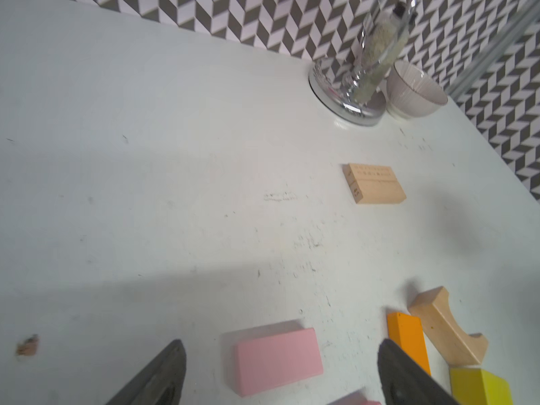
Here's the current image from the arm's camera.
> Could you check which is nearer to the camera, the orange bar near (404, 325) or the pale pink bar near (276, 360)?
The pale pink bar is closer.
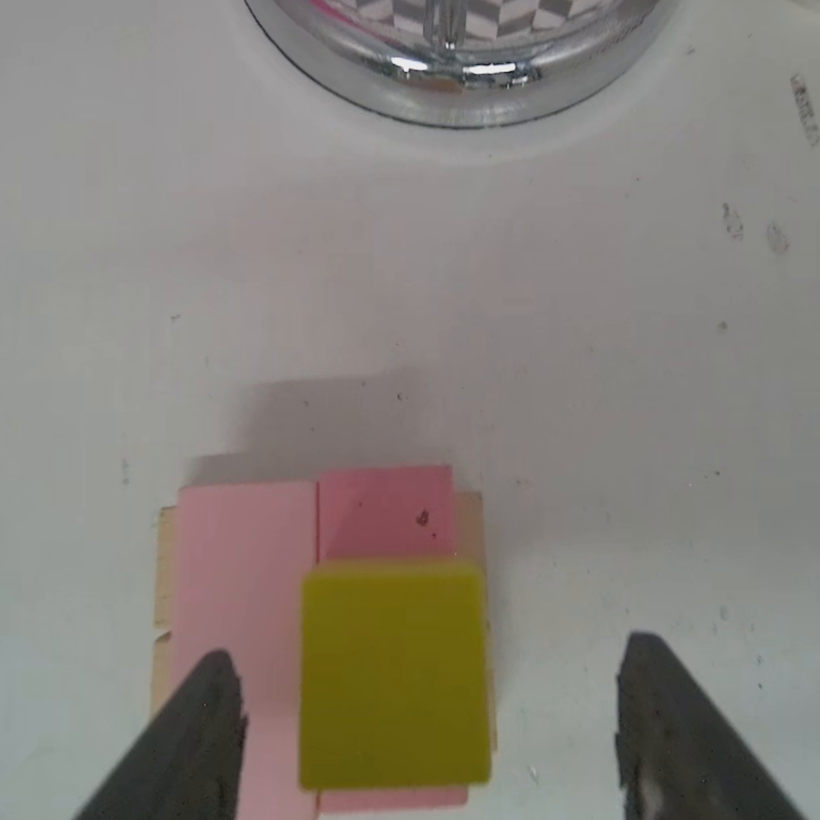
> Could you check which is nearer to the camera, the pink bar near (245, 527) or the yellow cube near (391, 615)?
The yellow cube is closer.
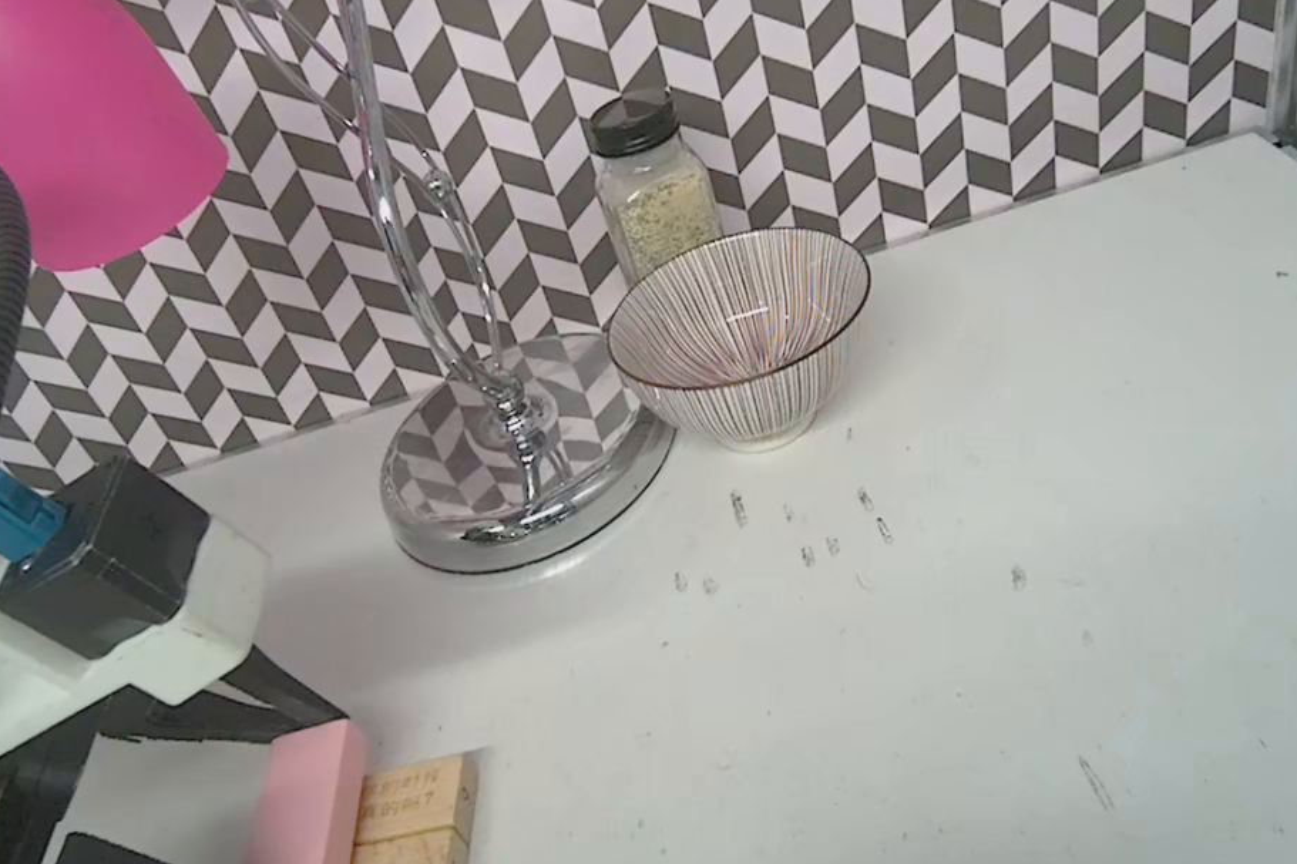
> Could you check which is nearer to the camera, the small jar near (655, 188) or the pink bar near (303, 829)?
The pink bar is closer.
